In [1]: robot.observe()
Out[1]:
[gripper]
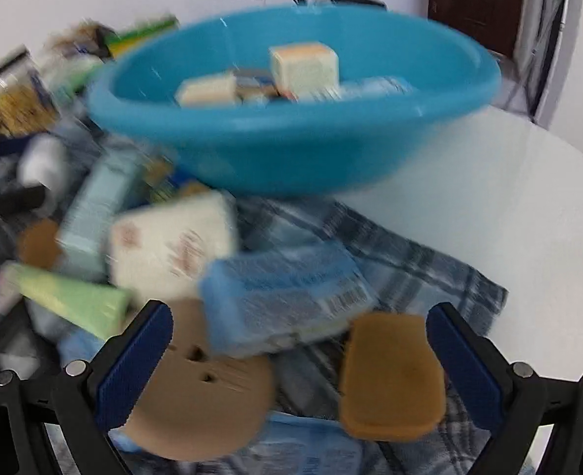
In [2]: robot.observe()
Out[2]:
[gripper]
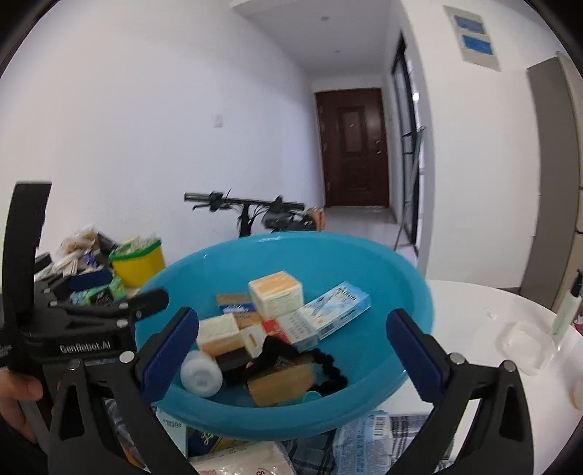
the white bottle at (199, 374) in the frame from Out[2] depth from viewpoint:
17 cm
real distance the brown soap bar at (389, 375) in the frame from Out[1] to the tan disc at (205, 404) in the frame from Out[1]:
8 cm
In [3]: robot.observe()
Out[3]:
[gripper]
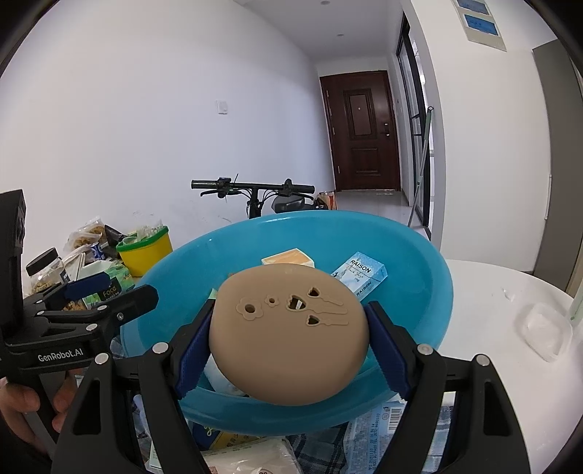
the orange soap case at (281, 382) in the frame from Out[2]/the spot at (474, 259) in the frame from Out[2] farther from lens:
the spot at (474, 259) in the frame from Out[2]
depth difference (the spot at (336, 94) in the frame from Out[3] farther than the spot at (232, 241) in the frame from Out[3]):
287 cm
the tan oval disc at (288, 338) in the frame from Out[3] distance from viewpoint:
9 cm
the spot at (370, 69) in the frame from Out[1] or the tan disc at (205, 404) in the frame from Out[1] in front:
the tan disc at (205, 404) in the frame from Out[1]
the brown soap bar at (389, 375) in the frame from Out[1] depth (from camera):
12 cm
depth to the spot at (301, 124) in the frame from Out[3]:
236 cm
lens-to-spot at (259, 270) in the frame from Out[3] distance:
12 cm
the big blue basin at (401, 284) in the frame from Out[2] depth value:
23 cm
